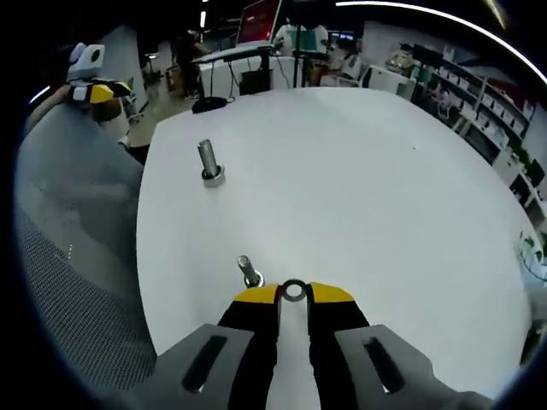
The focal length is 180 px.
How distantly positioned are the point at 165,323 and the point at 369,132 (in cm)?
53.0

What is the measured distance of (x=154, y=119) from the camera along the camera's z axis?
276.9cm

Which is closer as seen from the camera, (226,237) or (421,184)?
(226,237)

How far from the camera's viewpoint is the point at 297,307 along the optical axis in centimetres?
16.1

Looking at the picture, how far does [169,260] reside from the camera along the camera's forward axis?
0.605ft

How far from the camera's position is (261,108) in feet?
1.509

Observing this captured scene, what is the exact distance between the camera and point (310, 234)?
214 millimetres

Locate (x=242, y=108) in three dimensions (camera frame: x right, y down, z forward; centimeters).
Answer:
(-12.3, -28.6, 46.8)

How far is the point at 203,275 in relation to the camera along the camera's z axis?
0.177 meters

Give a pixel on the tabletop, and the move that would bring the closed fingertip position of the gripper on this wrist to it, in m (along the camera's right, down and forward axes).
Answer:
(358, 189), offset (0.104, -0.080, 0.136)

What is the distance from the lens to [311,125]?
15.44 inches

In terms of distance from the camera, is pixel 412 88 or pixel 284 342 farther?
pixel 412 88

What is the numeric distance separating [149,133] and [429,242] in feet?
11.775

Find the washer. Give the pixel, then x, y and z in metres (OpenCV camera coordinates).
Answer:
(295, 290), at (0.011, 0.087, 0.170)

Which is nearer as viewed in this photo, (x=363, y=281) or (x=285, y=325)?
(x=285, y=325)

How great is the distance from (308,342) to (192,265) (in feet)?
0.497

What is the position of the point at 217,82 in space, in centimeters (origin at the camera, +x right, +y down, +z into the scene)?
(-74.3, -137.5, 158.1)

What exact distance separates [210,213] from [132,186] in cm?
21.0

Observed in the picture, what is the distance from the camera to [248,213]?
23.1 centimetres
